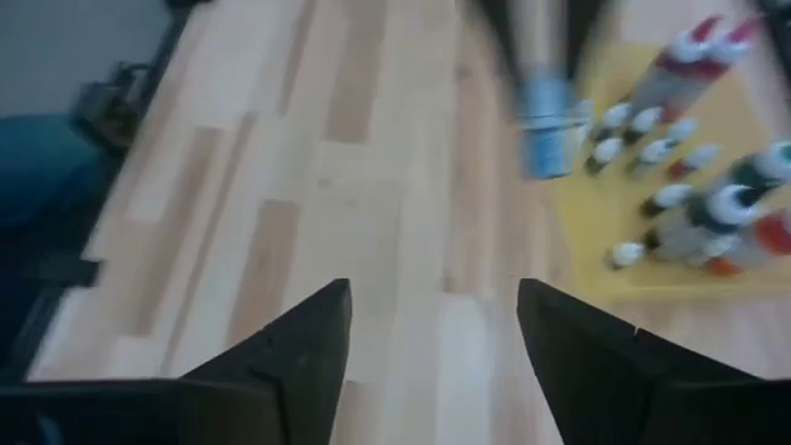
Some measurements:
Prompt: How far to go forward till I'm level with the white cap at 608,148?
Response: 11.3 in or so.

Prompt: If we only count the gripper's forward direction, how far is the bottle at 698,158 from the fingertips?
Response: Still 11.4 in.

Prompt: need to line the fingers up with the white cap at 608,148, which way, left or right?
Response: Right, that's it.

Prompt: In this wrist-cam shot, is the bottle at 698,158 on the left or the right side of the fingers?
Response: I'm going with right.

